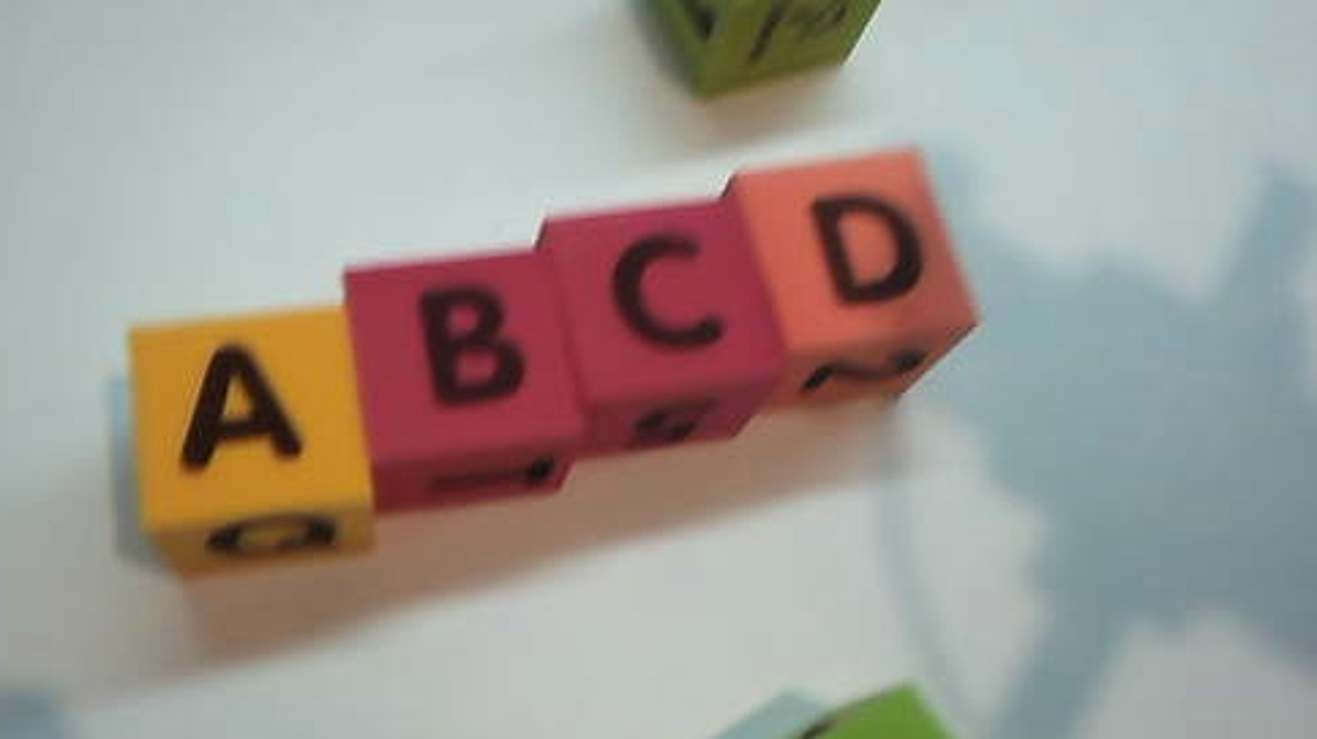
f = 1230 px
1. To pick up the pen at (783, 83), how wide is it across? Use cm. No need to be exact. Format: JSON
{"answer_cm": null}
